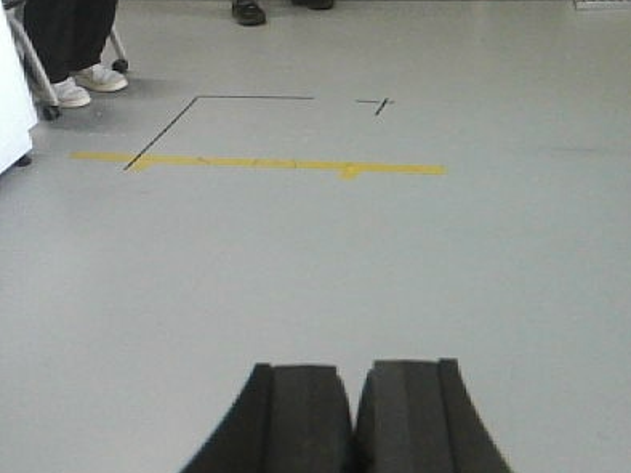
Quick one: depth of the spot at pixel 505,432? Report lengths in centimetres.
129.1 cm, roughly.
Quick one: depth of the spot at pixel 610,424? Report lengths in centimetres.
127.9 cm, roughly.
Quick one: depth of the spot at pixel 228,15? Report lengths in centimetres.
348.1 cm, roughly.
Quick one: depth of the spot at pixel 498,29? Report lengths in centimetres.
298.0 cm, roughly.
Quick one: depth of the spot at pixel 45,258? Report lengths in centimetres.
190.1 cm, roughly.
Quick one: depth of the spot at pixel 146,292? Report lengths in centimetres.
173.8 cm, roughly.
